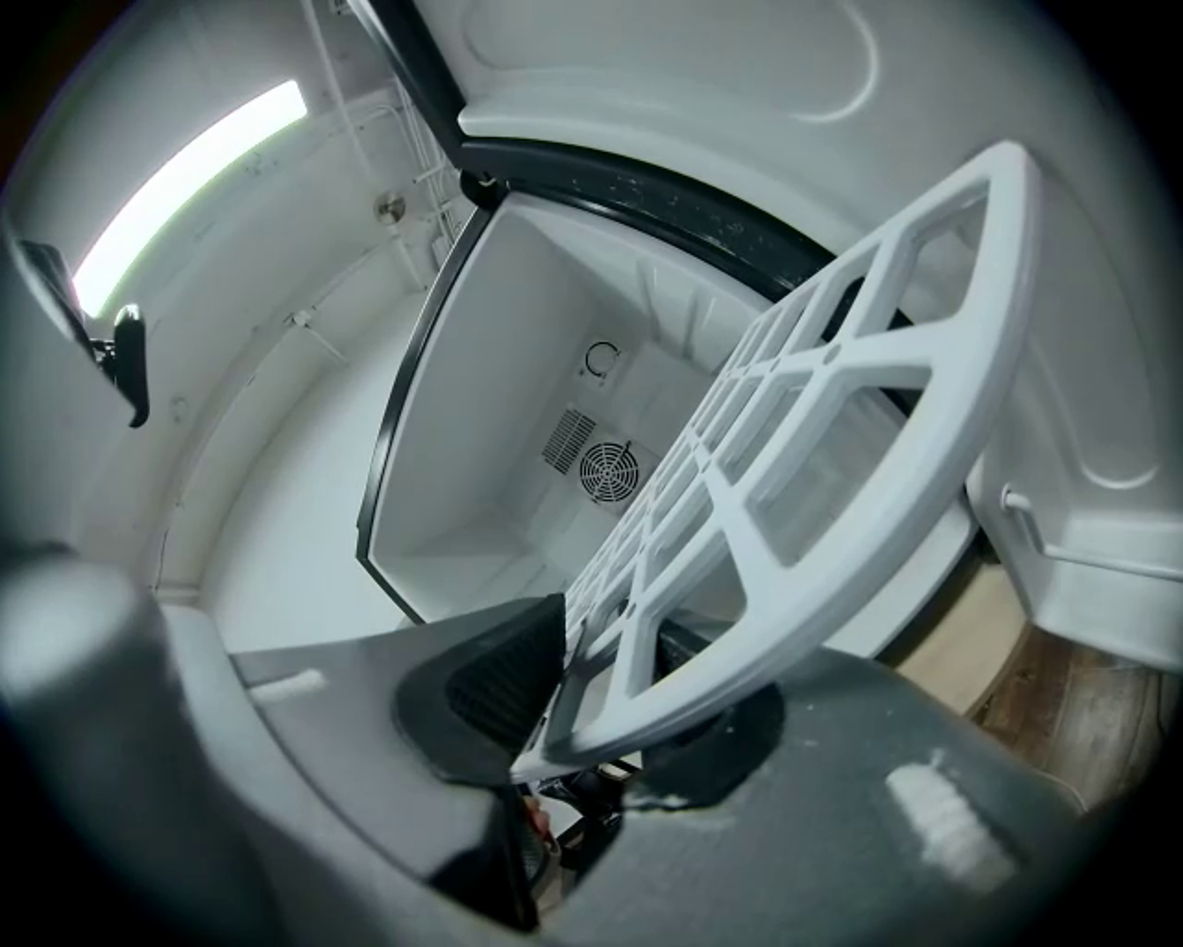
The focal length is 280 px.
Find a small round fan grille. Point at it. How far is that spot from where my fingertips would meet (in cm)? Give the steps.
Where the fingertips would meet: pixel (574, 597), depth ≈ 10.7 cm
Small round fan grille: pixel (610, 474), depth ≈ 36.1 cm
Forward = object depth - fingertip depth = 36.1 - 10.7 = 25.4 cm
Right of the fingertips ≈ 3.1 cm
Down from the fingertips ≈ -4.2 cm
Straight-line distance = sqrt(forward^2 + right^2 + down^2) = sqrt(25.4^2 + 3.1^2 + (-4.2)^2) = 25.9 cm
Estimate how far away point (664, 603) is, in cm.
8.2
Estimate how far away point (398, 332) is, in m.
1.520
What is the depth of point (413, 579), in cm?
26.1
